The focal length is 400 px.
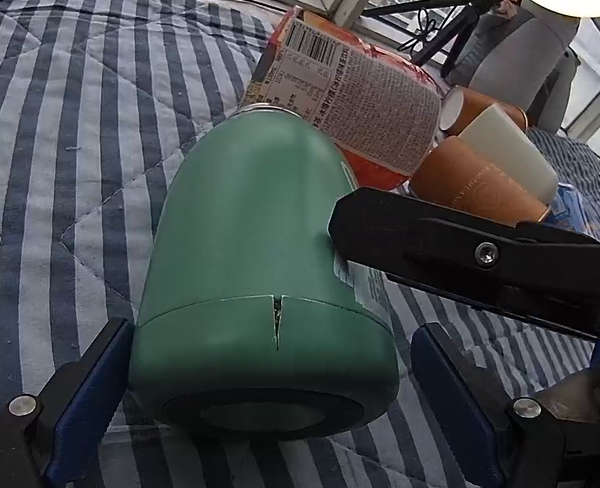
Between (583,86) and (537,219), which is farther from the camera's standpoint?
(583,86)

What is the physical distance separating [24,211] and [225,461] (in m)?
0.122

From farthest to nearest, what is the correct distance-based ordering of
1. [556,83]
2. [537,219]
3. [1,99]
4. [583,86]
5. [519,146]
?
[583,86]
[556,83]
[519,146]
[537,219]
[1,99]

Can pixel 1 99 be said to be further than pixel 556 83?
No

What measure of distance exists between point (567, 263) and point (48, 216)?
0.559 ft

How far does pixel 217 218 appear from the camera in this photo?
0.103m

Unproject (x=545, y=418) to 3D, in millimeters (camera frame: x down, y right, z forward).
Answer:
(38, 53, 68)

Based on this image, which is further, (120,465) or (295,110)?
(295,110)

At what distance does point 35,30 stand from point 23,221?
15.2 cm

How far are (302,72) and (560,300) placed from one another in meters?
0.149

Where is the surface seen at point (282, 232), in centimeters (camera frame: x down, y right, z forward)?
(-0.3, -0.4, 9.9)

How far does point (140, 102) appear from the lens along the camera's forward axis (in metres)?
0.202

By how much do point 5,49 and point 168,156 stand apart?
13.1 centimetres

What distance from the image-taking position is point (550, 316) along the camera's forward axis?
0.074m

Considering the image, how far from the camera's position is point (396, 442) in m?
0.158

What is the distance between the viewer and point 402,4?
0.477 metres

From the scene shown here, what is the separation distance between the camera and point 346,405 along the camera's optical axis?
9.3cm

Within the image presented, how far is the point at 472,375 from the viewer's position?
0.290ft

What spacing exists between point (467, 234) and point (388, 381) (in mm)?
39

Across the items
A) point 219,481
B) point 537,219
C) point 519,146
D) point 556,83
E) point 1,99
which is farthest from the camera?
point 556,83

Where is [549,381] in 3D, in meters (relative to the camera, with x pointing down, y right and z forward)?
(0.103, 0.182, 0.239)

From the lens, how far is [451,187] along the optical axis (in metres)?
0.240

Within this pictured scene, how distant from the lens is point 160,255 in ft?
0.350
